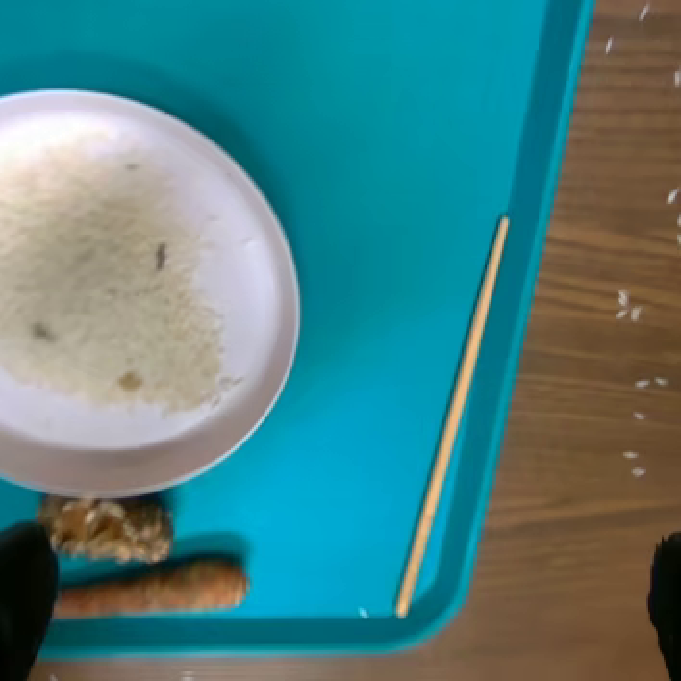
(1) Please say if the rice-strewn white plate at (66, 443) is on the left or right of the tool.
Solution: Left
(2) Determine if the end effector, advanced 10 inches along its pointing direction, would still be short of the rice-strewn white plate.
Solution: Nope
